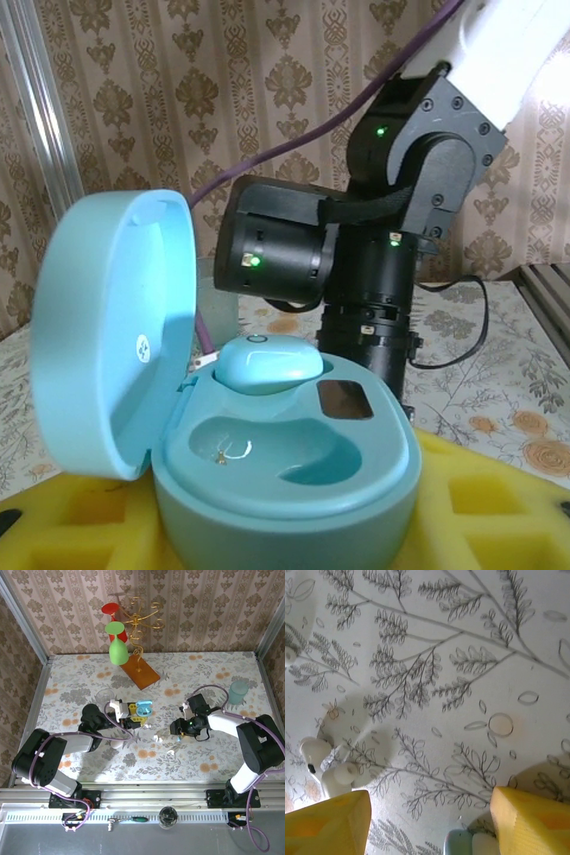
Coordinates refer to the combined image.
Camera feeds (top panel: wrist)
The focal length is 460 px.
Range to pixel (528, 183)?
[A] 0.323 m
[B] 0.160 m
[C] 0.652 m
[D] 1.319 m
C
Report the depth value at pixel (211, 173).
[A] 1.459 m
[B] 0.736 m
B
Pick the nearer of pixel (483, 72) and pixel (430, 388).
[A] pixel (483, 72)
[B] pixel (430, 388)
A
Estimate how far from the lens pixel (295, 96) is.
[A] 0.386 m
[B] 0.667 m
B
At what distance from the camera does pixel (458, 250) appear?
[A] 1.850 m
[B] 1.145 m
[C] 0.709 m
C
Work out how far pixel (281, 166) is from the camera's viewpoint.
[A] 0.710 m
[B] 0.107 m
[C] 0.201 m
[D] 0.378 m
A
